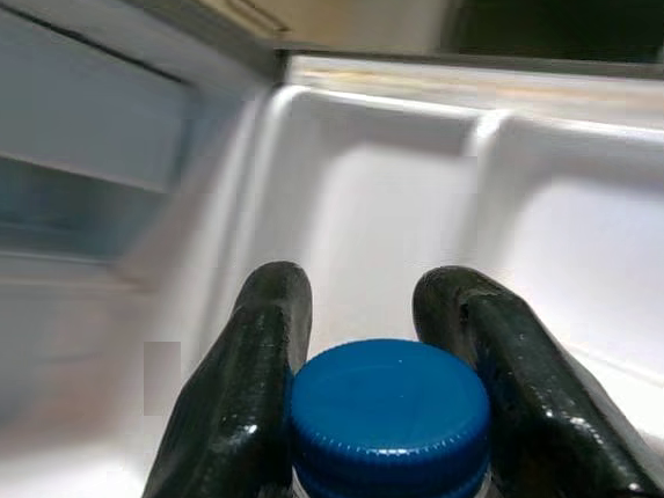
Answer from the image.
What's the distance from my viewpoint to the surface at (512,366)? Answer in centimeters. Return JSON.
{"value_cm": 6.3}
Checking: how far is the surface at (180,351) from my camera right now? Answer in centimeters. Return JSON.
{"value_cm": 40.2}
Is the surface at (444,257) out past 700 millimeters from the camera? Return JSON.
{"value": false}
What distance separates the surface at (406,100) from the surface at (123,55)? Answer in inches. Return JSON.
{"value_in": 9.5}
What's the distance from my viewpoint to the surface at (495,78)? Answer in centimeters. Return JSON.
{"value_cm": 26.4}
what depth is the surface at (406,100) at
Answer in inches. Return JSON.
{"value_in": 11.4}
